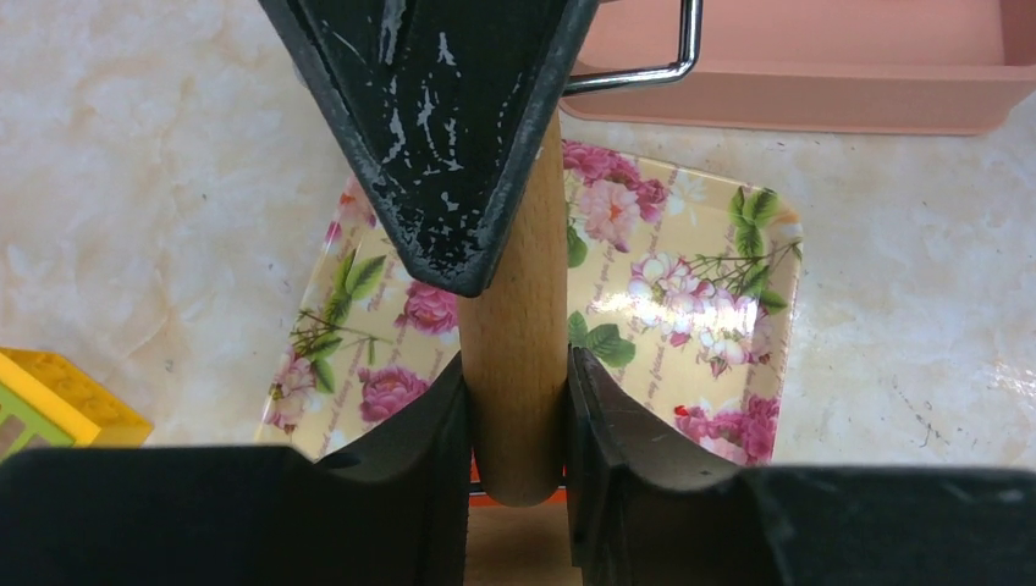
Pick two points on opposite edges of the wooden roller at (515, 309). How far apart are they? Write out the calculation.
Physical size ≈ 2.1 cm
Edge pixels: (459, 309), (565, 309)
Apparent size = 565 − 459 = 106 px
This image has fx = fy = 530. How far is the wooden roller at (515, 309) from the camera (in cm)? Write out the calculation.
Distance = focal length × physical size ÷ apparent size = 530 × 2.1 ÷ 106 = 10.5 cm
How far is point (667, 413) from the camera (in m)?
0.23
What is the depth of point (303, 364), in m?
0.24
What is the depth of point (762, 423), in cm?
22.7
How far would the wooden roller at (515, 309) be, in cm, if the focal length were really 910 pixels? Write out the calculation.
Distance = focal length × physical size ÷ apparent size = 910 × 2.1 ÷ 106 = 18.0 cm
